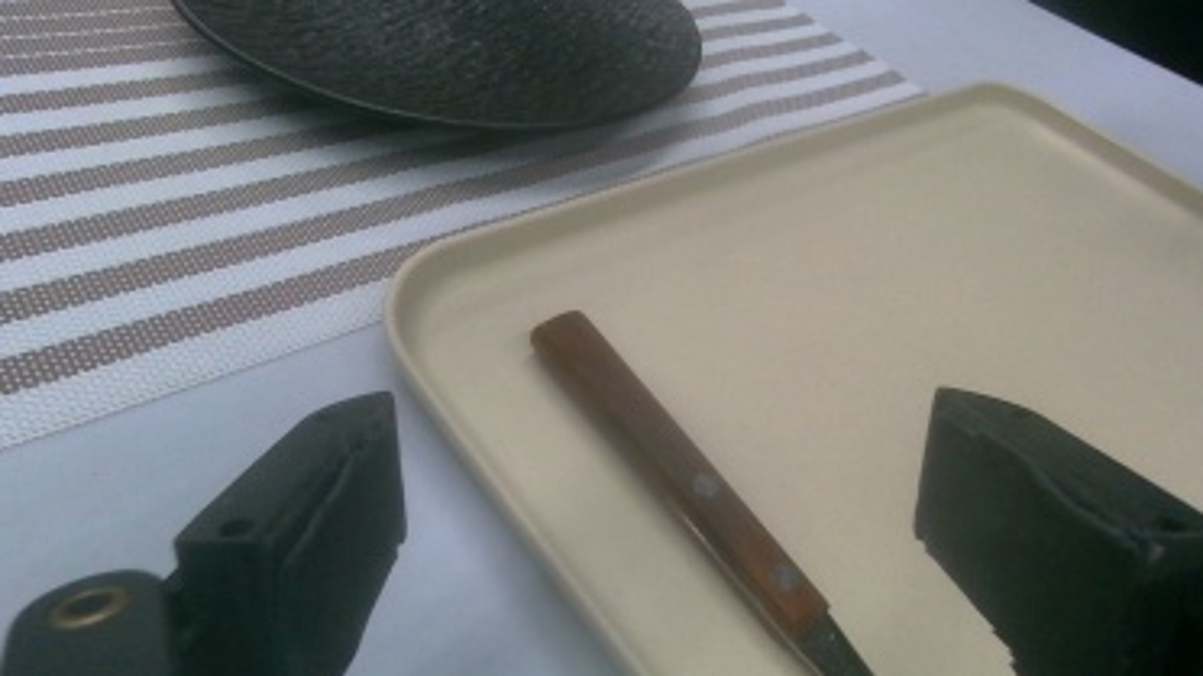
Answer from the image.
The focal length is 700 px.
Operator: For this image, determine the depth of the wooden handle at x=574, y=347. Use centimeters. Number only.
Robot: 18.6
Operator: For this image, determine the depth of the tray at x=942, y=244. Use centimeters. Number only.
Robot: 27.7
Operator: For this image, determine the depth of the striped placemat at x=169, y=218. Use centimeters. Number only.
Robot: 20.2
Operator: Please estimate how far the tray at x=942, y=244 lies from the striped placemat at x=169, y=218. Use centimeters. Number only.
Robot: 27.2
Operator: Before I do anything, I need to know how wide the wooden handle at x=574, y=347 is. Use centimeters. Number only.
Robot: 1.3
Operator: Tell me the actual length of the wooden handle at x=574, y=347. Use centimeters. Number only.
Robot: 9.8
